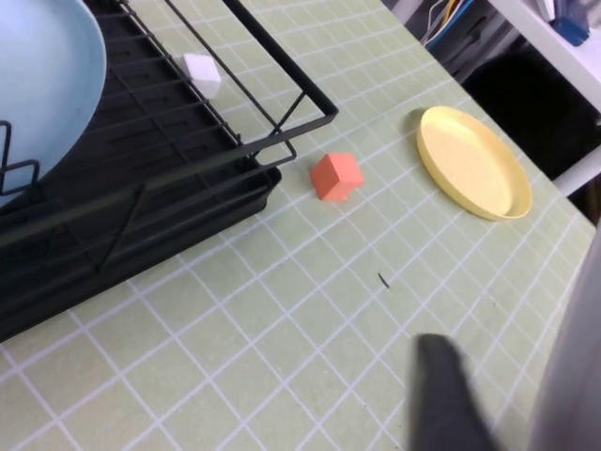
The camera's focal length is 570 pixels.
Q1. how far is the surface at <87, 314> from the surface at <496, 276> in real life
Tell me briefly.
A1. It's about 18.7 inches.

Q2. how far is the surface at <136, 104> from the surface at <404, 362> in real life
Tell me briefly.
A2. It's about 13.8 inches.

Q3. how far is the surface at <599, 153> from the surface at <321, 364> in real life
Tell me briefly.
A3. It's about 34.7 inches.

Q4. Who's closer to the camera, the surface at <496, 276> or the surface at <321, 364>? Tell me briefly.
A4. The surface at <321, 364> is closer to the camera.

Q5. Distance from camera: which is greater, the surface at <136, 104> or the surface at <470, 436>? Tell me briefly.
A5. The surface at <136, 104> is more distant.

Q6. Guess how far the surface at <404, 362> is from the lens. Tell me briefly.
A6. 20.7 inches or so.

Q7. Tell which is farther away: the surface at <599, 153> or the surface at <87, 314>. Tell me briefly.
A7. I'd go with the surface at <599, 153>.

